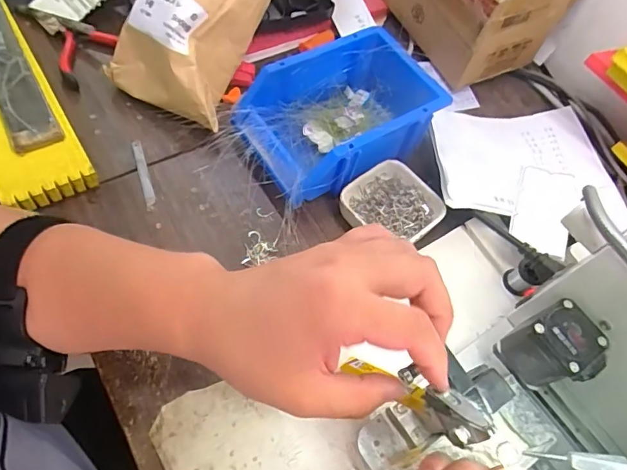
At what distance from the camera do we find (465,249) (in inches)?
18.50

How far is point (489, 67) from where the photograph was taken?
0.550 m

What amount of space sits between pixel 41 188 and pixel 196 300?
0.836 ft

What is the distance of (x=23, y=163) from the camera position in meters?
0.437

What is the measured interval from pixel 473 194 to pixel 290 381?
29.9 centimetres

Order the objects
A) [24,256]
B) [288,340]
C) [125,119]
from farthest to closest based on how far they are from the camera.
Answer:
[125,119] → [24,256] → [288,340]

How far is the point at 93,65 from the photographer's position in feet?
1.773

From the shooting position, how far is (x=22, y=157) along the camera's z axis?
1.440 ft

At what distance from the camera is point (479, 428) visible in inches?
9.84

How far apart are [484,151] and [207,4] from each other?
0.324m

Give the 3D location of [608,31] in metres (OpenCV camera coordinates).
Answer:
(0.340, -0.235, 0.547)

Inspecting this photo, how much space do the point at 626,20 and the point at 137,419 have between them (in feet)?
2.118

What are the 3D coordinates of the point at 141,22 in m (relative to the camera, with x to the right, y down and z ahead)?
(-0.167, -0.206, 0.460)

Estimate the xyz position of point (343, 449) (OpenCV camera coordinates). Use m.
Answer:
(0.024, 0.168, 0.372)

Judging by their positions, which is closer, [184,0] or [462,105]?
[184,0]

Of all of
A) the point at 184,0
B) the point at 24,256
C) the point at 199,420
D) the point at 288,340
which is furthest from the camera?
the point at 184,0

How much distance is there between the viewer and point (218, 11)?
0.466m

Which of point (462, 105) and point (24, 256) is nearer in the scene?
point (24, 256)

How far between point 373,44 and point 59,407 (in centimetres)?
42.0

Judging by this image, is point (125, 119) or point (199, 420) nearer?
point (199, 420)

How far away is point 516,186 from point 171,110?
36.2cm

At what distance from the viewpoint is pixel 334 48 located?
18.72 inches

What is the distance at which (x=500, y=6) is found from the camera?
0.461 m
